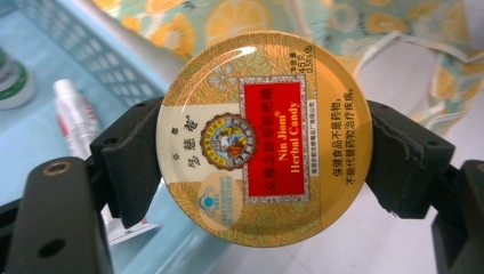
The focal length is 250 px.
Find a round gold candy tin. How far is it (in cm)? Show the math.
Location: (265, 137)
Edges: (156, 139), (371, 139)
Size in the image = 371 - 156 = 215 px
True size ≈ 6.3 cm
Depth = focal length · true size / size in the image = 250 · 6.3 / 215 = 7.3 cm
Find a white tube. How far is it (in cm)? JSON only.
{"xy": [74, 107], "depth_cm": 17.9}
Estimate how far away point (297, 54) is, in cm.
7.2
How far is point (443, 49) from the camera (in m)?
0.28
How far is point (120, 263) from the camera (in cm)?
16.5
